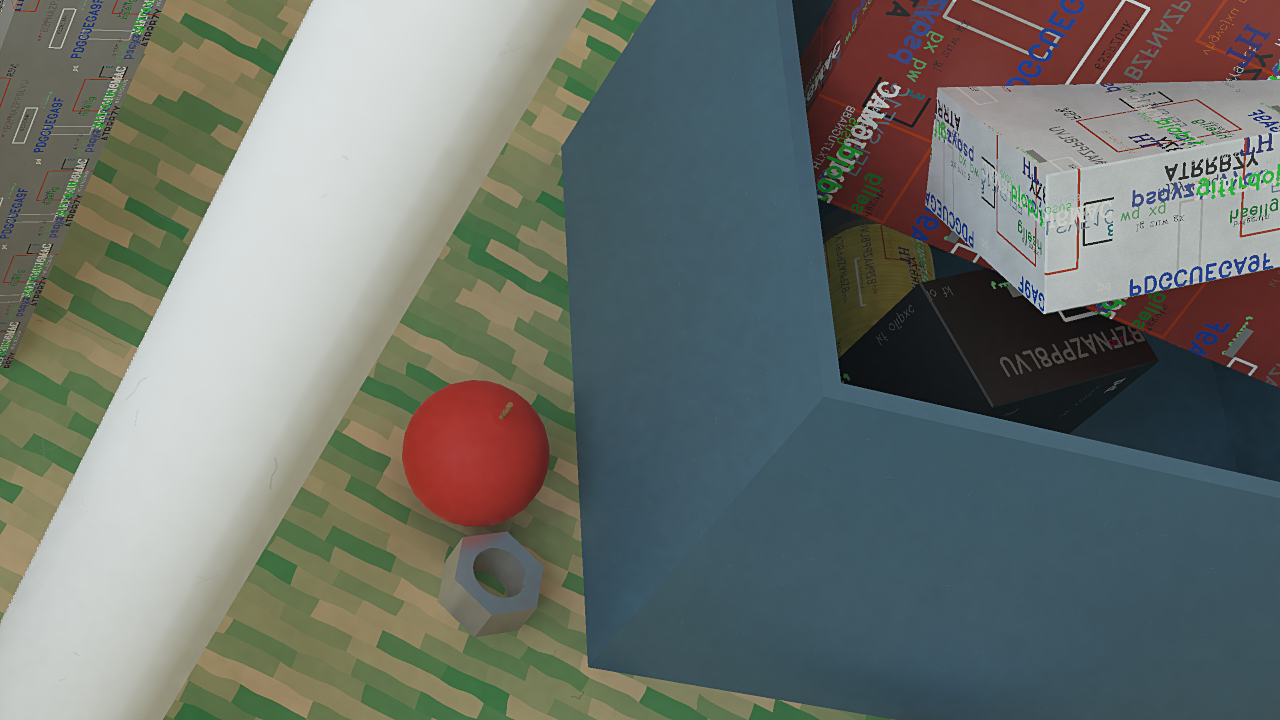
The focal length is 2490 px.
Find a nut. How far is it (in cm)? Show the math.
Pixel: (504, 568)
Endpoints: (454, 549), (527, 619)
Size in pixels = √((527 − 454)² + (619 − 549)²) = 101 px
Physical size ≈ 4.3 cm
Depth = focal length × physical size / size in pixels = 2490 × 4.3 / 101 = 106.0 cm
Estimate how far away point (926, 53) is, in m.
1.048
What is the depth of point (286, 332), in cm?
61.5
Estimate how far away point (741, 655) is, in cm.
108.9
